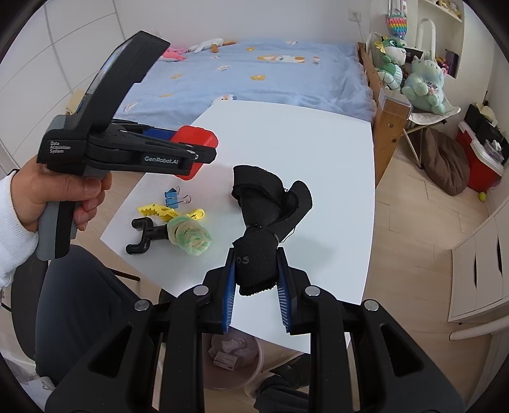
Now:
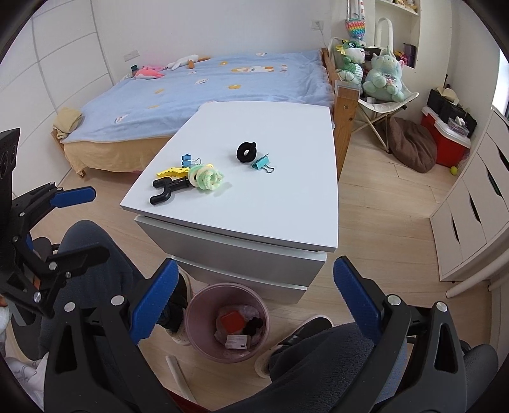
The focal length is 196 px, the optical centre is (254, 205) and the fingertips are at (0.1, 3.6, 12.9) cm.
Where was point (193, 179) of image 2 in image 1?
[173, 236]
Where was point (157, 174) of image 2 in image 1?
[138, 210]
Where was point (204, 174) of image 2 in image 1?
[185, 235]
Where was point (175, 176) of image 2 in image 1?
[158, 218]
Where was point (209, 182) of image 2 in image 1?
[191, 246]
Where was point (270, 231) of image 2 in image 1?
[261, 329]
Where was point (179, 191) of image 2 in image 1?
[160, 241]
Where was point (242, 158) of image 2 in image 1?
[244, 207]
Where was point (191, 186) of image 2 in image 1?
[171, 242]
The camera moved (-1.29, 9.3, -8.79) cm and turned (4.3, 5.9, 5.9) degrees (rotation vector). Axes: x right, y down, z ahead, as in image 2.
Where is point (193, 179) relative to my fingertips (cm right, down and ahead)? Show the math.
Same point in image 1: (173, 236)
Lens distortion: small
With the camera's turn undone = (173, 236) rotated by (-4.3, -5.9, -5.9) degrees = (151, 263)
Disparity in y = 263 - 179 = 84 px
Pixels from centre = 263 - 205 = 58 px
Depth = (focal length * move down - pixels from centre * move ahead) / disparity = (196 * 9.3 - 58 * (-8.79)) / 84 = (1822.8 - (-509.82)) / 84 = 2332.62 / 84 = 27.8 cm
Right of the camera ≈ -8.9 cm
Down from the camera ≈ -3.8 cm
Offset = (right, down, depth) - fingertips = (-8.9, -3.8, 27.8) - (0.1, 3.6, 12.9) = (-9.0, -7.4, 14.9) cm
Between the fingers? no
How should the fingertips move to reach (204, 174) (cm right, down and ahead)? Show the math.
Same point in image 1: (185, 235)
Lens distortion: small
With the camera's turn undone = (185, 235) rotated by (-4.3, -5.9, -5.9) degrees = (165, 260)
Disparity in y = 260 - 174 = 86 px
Pixels from centre = 260 - 205 = 55 px
Depth = (focal length * move down - pixels from centre * move ahead) / disparity = (196 * 9.3 - 55 * (-8.79)) / 86 = (1822.8 - (-483.45)) / 86 = 2306.25 / 86 = 26.8 cm
Right of the camera ≈ -7.0 cm
Down from the camera ≈ -4.4 cm
Offset = (right, down, depth) - fingertips = (-7.0, -4.4, 26.8) - (0.1, 3.6, 12.9) = (-7.1, -8.0, 13.9) cm
Between the fingers? no
